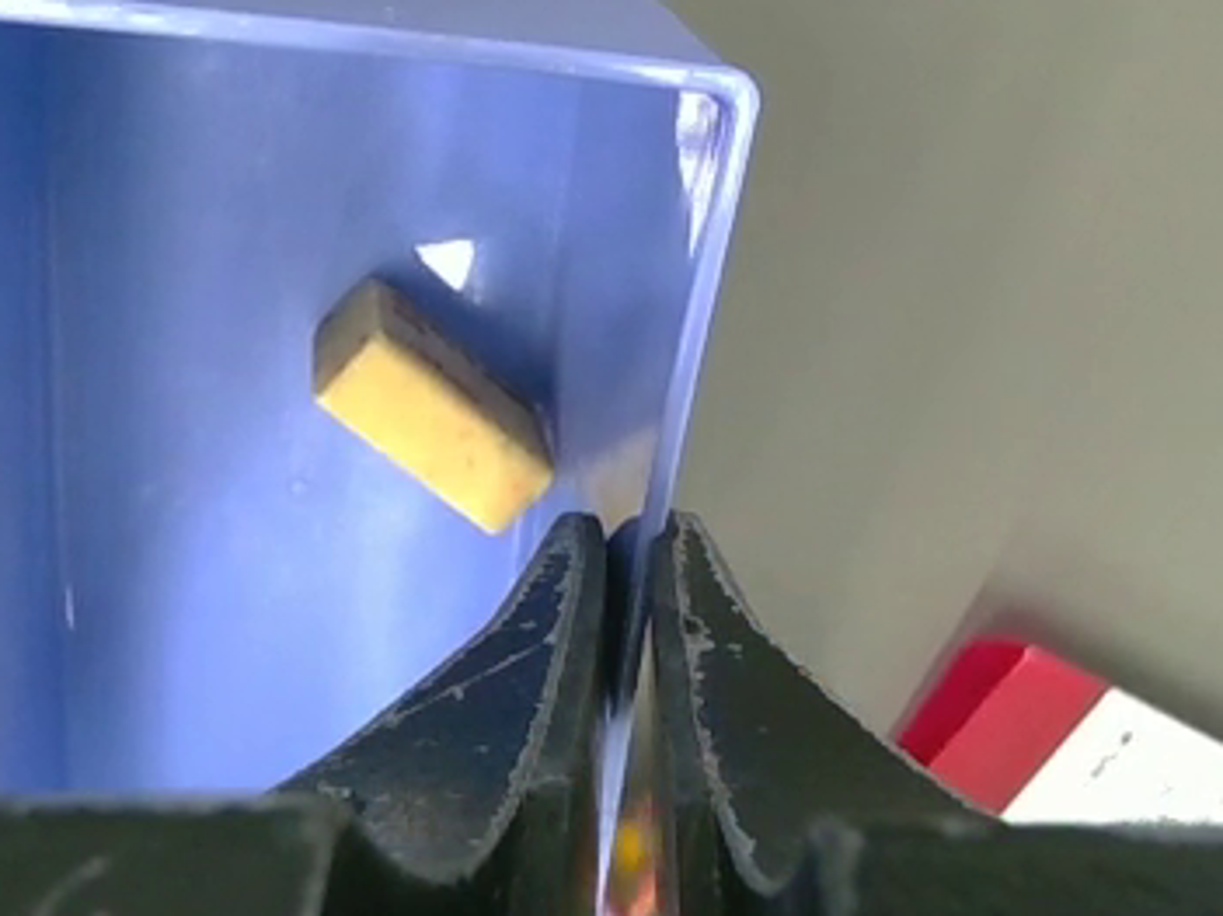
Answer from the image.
Q1. Give your best guess for how wide the tan eraser is.
A1. about 1.8 centimetres

